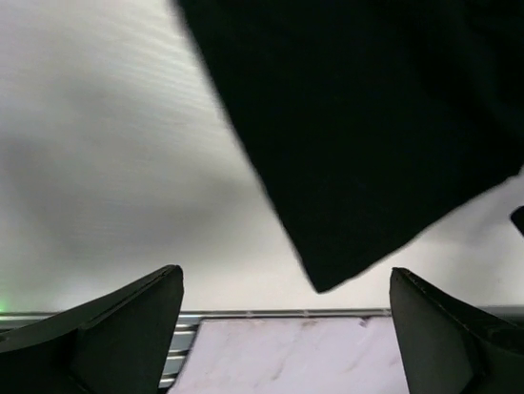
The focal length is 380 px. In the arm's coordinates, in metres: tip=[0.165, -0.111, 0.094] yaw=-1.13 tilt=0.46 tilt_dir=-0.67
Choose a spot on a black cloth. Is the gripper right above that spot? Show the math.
Black cloth: at (377, 112)
Going straight down, the gripper lands at: (228, 175)
Offset right in the picture ≈ 0.091 m
Offset up in the picture ≈ 0.024 m
Picture right, in the arm's axes = (cos(yaw), sin(yaw)) = (cos(-1.13), sin(-1.13)) = (0.427, -0.904)
Picture up, in the arm's axes = (-sin(yaw), cos(yaw)) = (0.904, 0.427)
Move = offset right × picture right + offset up × picture up = 0.091 × (0.427, -0.904) + 0.024 × (0.904, 0.427) = (0.061, -0.072) m
New position = tip + move = (0.165, -0.111) + (0.061, -0.072) = (0.226, -0.183) m
Length of the move = √(0.061² + (-0.072)²) = 0.094 m
Lined up (within 0.02 m)? 0.094 ≥ 0.02, so no
